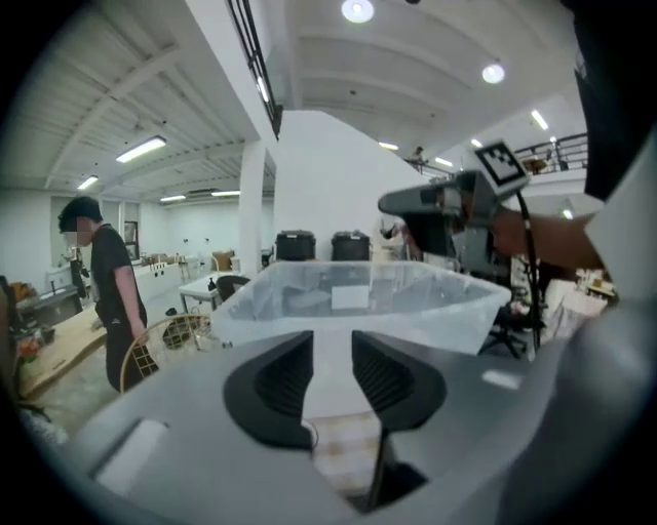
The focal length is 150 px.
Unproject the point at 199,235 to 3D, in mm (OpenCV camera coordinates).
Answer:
(-4330, -693, 4215)

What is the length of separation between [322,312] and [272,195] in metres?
5.277

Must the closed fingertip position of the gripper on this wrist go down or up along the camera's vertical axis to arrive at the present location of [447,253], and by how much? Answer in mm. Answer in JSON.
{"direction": "up", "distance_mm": 57}

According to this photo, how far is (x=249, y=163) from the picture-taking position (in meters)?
1.722

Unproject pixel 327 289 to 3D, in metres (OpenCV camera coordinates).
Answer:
(-0.009, 0.130, 0.591)

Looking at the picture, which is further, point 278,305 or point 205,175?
point 205,175

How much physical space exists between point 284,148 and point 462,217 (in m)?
3.291

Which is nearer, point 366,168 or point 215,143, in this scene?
point 215,143

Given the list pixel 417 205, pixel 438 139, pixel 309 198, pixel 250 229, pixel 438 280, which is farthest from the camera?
pixel 438 139

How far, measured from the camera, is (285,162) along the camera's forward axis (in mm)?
2578

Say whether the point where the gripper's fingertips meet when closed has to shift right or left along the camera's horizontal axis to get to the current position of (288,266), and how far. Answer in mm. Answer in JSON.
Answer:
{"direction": "left", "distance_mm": 162}

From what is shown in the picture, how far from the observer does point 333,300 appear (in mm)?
596

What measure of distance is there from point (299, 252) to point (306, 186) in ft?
4.461

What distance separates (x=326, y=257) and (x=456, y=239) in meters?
2.717

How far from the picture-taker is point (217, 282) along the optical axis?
1.001 metres

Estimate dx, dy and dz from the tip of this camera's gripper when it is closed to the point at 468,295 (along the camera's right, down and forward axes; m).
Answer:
(0.405, 0.066, 0.255)

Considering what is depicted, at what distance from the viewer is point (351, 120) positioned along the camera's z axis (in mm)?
5083

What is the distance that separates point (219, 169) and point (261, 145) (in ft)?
6.928

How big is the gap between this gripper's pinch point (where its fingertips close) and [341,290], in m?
0.495

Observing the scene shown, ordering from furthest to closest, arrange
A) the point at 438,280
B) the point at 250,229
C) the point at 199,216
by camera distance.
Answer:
1. the point at 199,216
2. the point at 250,229
3. the point at 438,280

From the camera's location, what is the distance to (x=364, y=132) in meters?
5.802

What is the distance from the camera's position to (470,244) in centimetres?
14.0

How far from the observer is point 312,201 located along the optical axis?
8.921 feet

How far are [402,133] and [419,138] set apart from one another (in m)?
0.855

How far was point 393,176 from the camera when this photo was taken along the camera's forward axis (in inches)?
114.45

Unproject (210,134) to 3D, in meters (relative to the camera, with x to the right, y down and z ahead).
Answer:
(-1.794, -1.830, 1.609)

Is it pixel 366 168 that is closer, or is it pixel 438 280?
pixel 438 280
